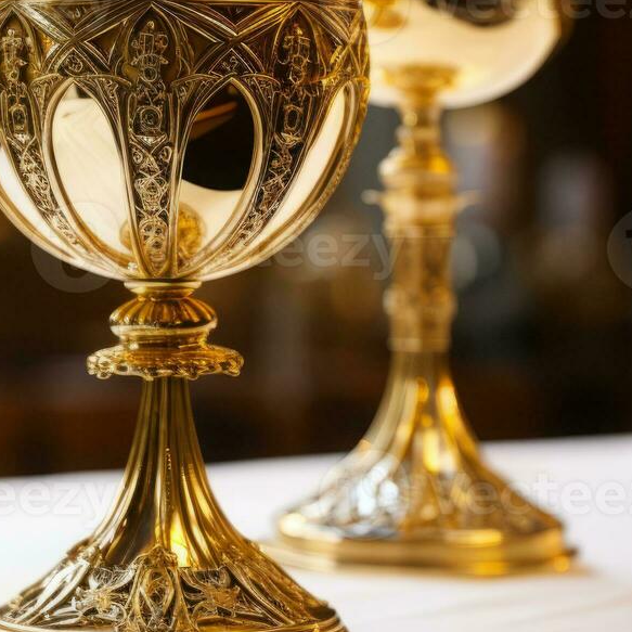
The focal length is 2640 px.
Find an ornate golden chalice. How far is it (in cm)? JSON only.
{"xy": [159, 229], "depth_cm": 72.4}
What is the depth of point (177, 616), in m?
0.719
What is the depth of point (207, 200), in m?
0.720
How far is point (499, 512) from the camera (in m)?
0.896
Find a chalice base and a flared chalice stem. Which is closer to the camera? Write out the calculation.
Chalice base: pixel (163, 589), depth: about 72.5 cm
Flared chalice stem: pixel (420, 400), depth: about 92.7 cm
Comparison: 72.5 < 92.7
Answer: chalice base
